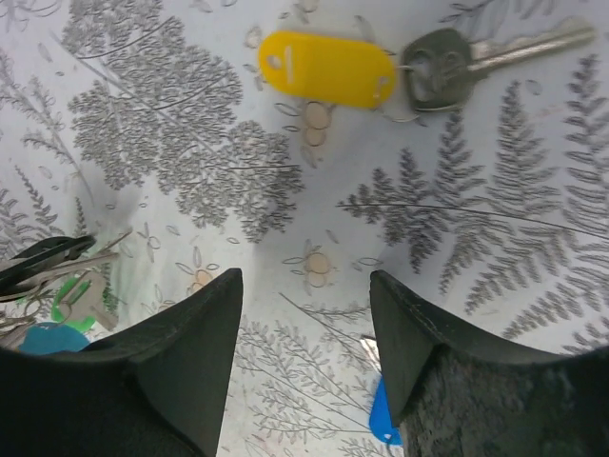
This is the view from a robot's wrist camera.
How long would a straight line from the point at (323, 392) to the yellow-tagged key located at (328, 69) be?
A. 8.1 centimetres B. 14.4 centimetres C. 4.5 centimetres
B
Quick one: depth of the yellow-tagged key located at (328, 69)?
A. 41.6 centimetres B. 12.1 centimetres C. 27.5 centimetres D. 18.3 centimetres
B
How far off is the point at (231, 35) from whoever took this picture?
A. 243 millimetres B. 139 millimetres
B
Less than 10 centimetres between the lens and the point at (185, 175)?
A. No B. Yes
A
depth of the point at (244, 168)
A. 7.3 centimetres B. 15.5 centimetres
B
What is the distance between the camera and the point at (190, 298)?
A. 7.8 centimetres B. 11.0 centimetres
B
